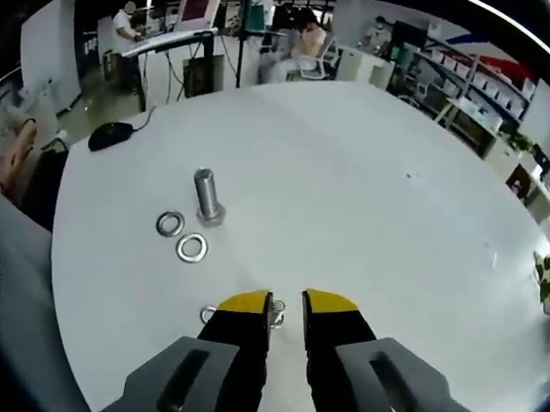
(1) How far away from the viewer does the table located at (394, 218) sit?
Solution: Maybe 26.7 centimeters.
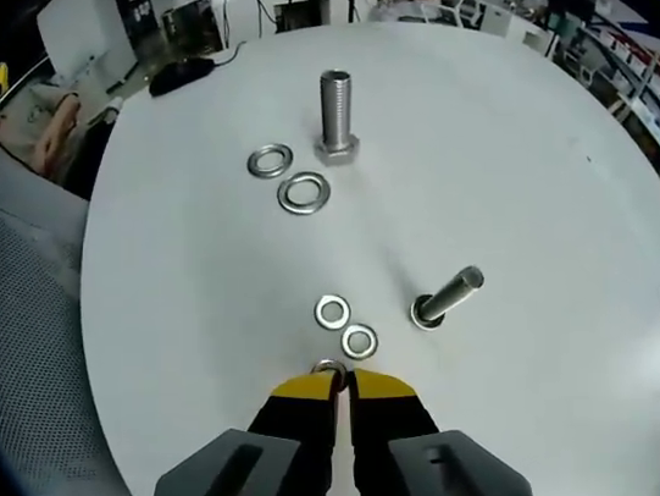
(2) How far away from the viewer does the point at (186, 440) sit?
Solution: Maybe 10.2 centimeters.
